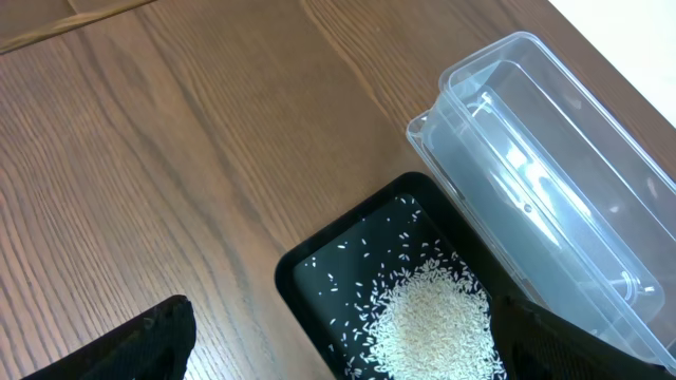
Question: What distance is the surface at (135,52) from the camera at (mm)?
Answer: 399 millimeters.

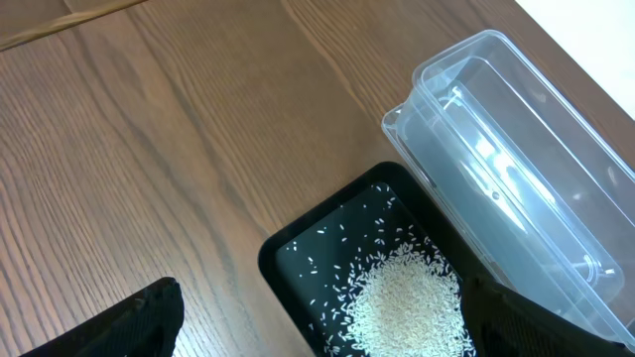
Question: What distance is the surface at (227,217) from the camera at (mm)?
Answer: 346 millimeters.

